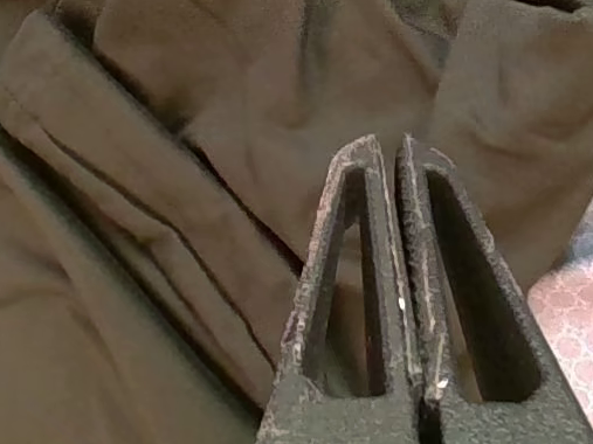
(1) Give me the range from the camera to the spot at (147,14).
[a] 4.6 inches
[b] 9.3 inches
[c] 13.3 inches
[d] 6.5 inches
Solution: b
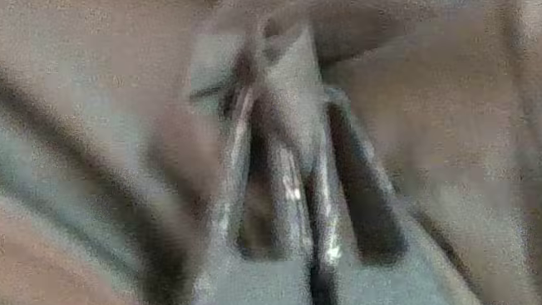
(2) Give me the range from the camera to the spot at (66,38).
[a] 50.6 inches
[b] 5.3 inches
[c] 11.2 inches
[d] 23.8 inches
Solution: b
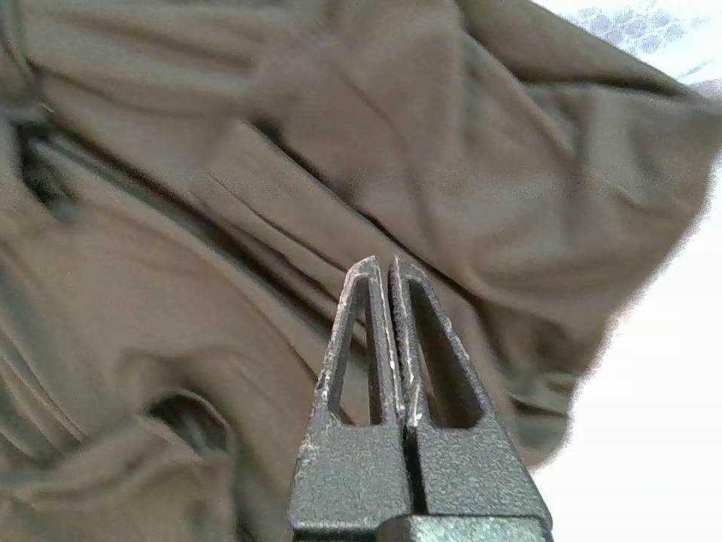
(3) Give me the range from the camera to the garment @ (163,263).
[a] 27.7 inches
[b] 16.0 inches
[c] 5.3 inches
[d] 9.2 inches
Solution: d
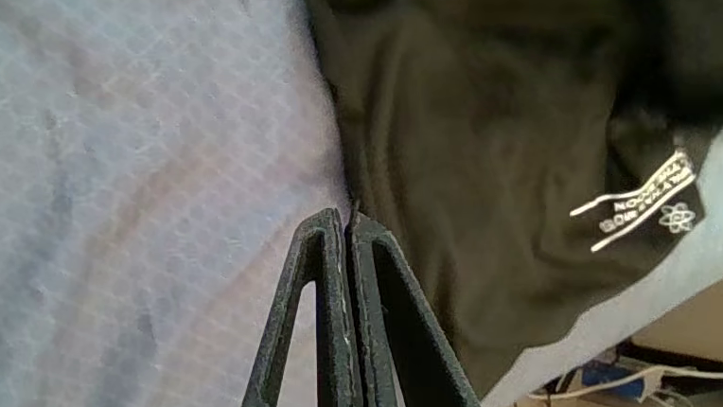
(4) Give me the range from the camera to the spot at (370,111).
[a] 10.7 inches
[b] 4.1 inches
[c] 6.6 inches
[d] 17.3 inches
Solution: a
